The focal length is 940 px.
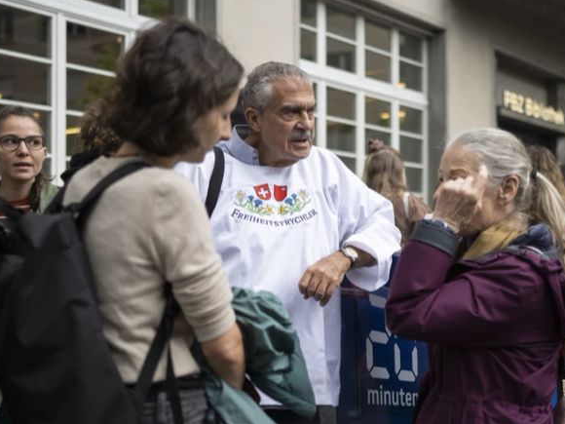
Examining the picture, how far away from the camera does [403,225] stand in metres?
6.20

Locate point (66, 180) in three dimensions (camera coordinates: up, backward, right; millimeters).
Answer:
(74, -2262, -517)

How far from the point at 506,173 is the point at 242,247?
85 cm

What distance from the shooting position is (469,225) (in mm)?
2845

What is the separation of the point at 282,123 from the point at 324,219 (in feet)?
1.17

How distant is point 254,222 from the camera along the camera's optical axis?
119 inches

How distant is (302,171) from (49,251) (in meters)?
1.48

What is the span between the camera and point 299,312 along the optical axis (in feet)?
10.0

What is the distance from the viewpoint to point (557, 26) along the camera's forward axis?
1478 cm

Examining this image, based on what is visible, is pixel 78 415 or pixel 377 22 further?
pixel 377 22

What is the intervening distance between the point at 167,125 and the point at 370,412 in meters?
1.92

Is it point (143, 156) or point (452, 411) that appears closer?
point (143, 156)

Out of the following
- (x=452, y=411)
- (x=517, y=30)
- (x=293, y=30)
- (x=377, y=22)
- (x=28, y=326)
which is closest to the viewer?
(x=28, y=326)

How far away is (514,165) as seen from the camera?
2.87 m

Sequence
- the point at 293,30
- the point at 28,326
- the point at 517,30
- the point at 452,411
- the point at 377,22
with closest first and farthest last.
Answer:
1. the point at 28,326
2. the point at 452,411
3. the point at 293,30
4. the point at 377,22
5. the point at 517,30

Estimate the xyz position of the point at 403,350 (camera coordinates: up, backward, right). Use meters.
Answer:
(-0.51, -3.44, 0.45)

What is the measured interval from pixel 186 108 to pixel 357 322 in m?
1.73

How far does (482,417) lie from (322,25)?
8.53 metres

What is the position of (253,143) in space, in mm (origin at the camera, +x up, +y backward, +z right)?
(233, -3215, -98)

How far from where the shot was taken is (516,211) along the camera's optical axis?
2.86 m

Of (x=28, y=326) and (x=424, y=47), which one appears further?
(x=424, y=47)

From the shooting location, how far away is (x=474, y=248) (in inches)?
110

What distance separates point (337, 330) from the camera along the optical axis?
3.28 metres
